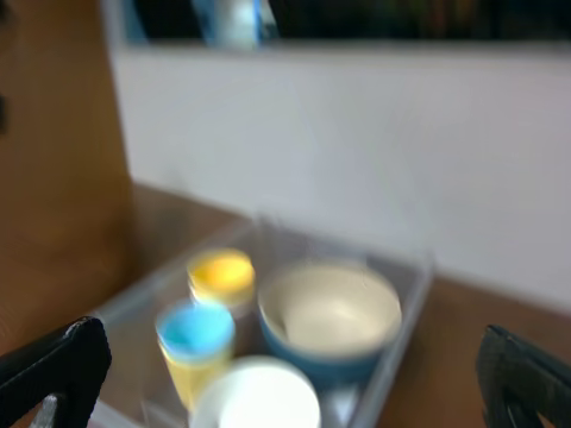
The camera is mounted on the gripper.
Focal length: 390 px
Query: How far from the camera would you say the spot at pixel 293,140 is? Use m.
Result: 0.800
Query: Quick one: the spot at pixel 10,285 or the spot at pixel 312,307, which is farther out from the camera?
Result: spot at pixel 10,285
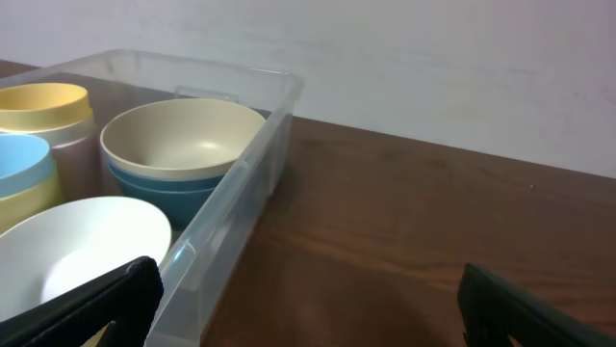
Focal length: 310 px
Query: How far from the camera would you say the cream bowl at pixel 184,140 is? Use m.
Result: 0.404
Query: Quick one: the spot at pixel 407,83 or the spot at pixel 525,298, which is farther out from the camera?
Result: spot at pixel 407,83
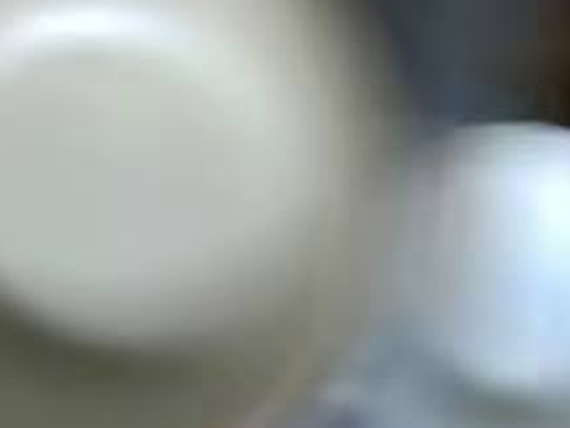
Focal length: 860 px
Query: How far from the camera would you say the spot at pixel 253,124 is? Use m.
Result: 0.264
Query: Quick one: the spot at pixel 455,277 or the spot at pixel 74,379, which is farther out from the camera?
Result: spot at pixel 455,277
